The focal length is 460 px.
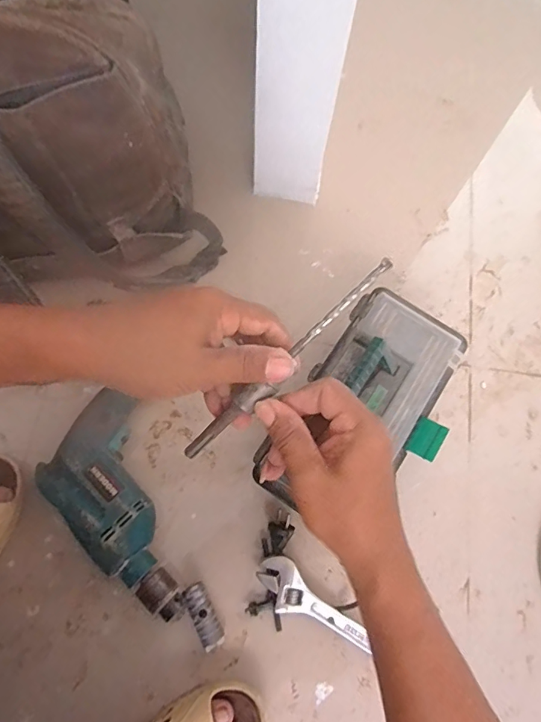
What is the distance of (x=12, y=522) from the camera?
572 millimetres

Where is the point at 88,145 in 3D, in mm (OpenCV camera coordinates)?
(-166, -197, 428)

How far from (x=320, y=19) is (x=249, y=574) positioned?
64.9cm

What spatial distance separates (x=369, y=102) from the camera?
0.82 metres

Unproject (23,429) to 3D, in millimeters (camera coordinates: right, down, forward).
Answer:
(-331, 91, 628)

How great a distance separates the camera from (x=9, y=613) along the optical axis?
0.55m

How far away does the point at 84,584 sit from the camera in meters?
0.57

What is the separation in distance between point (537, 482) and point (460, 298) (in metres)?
0.29

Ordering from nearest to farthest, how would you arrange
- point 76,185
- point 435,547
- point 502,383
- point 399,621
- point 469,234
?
1. point 399,621
2. point 76,185
3. point 435,547
4. point 502,383
5. point 469,234

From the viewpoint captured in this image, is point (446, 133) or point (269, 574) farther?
point (446, 133)

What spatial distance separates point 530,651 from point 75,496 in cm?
58.5

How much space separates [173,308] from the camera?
0.916 feet

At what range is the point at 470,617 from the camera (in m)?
0.57

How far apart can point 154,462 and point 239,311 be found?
0.39m

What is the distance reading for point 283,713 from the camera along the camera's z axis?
0.54m

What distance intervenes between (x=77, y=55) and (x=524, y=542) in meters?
0.72

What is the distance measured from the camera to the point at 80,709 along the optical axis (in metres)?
0.53

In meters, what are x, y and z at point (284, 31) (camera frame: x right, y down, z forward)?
(0.016, -0.364, 0.513)

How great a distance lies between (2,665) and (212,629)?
0.797 feet

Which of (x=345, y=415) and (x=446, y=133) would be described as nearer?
(x=345, y=415)

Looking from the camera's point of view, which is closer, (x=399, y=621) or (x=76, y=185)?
(x=399, y=621)

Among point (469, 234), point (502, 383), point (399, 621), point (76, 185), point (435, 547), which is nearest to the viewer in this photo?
point (399, 621)

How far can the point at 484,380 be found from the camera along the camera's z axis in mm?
669
